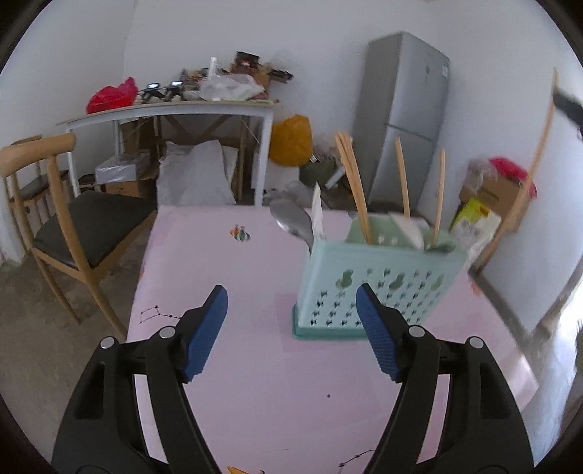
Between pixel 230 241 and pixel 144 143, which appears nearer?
pixel 230 241

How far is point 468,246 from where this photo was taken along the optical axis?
3.287ft

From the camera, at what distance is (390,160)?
1706 mm

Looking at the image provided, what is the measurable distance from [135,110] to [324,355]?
1.080 metres

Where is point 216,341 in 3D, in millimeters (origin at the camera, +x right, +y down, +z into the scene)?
(-89, 128, 229)

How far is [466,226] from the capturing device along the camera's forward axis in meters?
1.058

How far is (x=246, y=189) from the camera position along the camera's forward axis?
173.7cm

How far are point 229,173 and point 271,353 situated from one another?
4.650 ft

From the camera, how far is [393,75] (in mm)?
1352

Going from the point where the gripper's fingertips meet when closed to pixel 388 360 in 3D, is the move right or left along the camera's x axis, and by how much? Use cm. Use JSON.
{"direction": "right", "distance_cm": 3.6}

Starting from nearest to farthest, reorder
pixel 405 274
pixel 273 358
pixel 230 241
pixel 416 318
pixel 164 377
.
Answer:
pixel 164 377, pixel 405 274, pixel 273 358, pixel 416 318, pixel 230 241

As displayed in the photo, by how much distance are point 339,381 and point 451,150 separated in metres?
2.132

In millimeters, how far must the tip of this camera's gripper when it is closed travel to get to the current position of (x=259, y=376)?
144

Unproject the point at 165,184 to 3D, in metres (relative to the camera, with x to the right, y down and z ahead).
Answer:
(-0.769, -0.287, 1.178)

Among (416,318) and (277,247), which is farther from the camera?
(277,247)

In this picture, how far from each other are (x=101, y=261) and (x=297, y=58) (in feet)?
7.111

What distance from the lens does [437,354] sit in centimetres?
5.7

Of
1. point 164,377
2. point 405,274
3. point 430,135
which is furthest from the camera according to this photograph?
point 430,135

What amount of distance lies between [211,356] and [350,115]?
2.337m

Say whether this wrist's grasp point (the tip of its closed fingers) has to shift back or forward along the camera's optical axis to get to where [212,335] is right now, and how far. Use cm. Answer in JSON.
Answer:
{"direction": "back", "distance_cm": 4.6}

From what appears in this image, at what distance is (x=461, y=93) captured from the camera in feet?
4.173

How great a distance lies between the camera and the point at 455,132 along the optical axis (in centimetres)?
146.3

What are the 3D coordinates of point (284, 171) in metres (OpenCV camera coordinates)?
(-0.064, -0.480, 1.745)

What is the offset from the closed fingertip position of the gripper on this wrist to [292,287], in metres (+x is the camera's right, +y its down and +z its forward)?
(0.000, 0.048, 0.200)

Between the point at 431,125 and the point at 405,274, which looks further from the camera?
the point at 431,125

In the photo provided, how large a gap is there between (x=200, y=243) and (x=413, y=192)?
2077 mm

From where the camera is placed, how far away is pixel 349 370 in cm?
22.1
